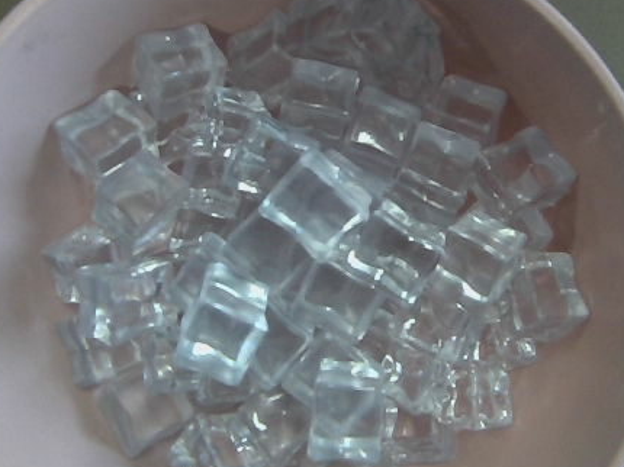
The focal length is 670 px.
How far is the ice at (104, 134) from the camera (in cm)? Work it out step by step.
True span ≈ 3.0 cm
Edge pixels: (62, 153), (148, 115)
Span in the image = √((148 − 62)² + (153 − 115)²) = 94 px
Distance = focal length × true span ÷ span in the image = 670 × 3.0 ÷ 94 = 21.4 cm
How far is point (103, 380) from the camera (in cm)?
22.5
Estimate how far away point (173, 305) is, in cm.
21.5
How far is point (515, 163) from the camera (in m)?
0.215
